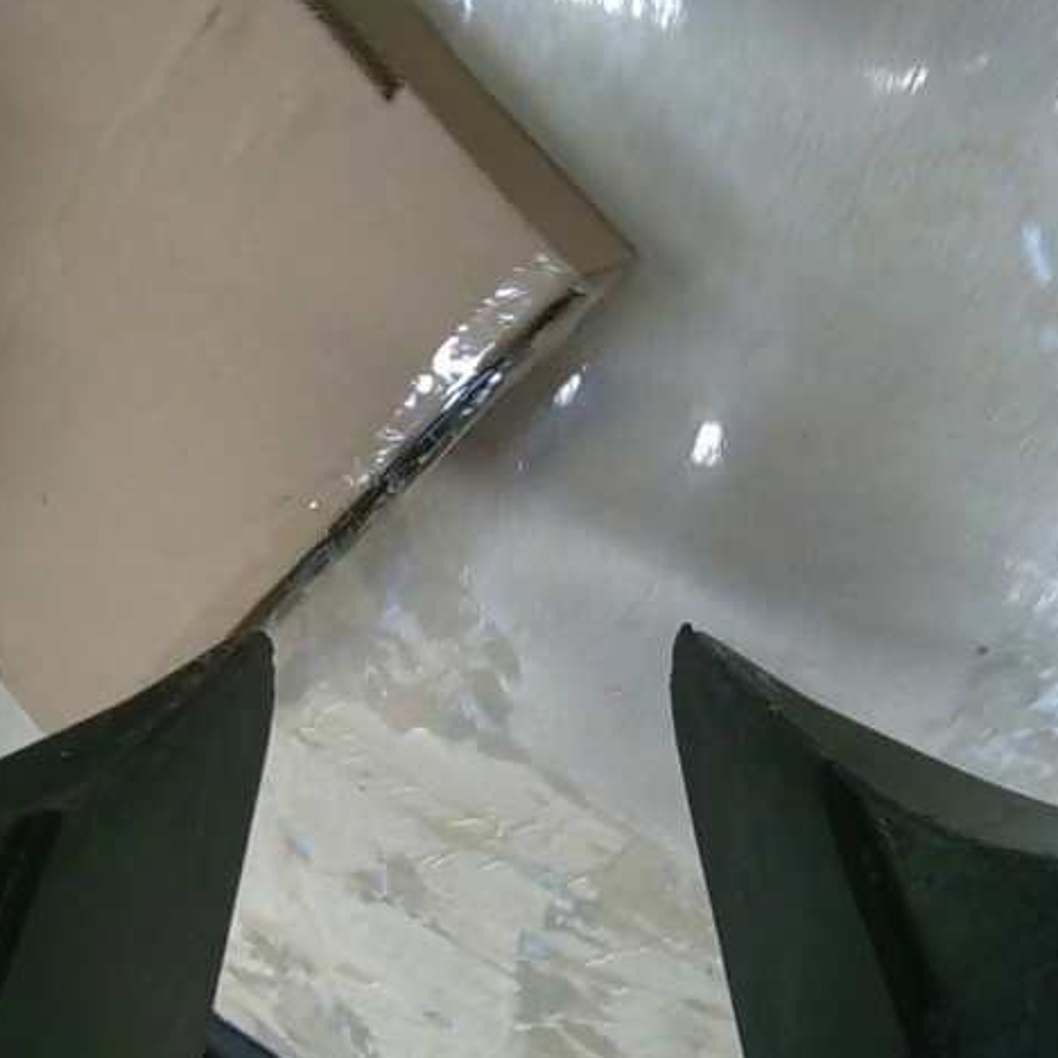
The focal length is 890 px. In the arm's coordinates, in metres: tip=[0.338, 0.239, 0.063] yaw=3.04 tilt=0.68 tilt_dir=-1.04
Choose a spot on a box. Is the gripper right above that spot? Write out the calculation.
Box: pixel (168, 326)
Where the gripper would land: (571, 554)
Offset right in the picture: about -0.072 m
Offset up in the picture: about 0.048 m
Picture right, in the arm's axes = (cos(yaw), sin(yaw)) = (cos(3.04), sin(3.04)) = (-0.995, 0.101)
Picture up, in the arm's axes = (-sin(yaw), cos(yaw)) = (-0.101, -0.995)
Move = offset right * picture right + offset up * picture up = -0.072 * (-0.995, 0.101) + 0.048 * (-0.101, -0.995) = (0.067, -0.055) m
Target = tip + move = (0.338, 0.239) + (0.067, -0.055) = (0.405, 0.184) m
Length of the move = sqrt(0.067^2 + (-0.055)^2) = 0.087 m
Lined up (within 0.02 m)? 0.087 >= 0.02, so no
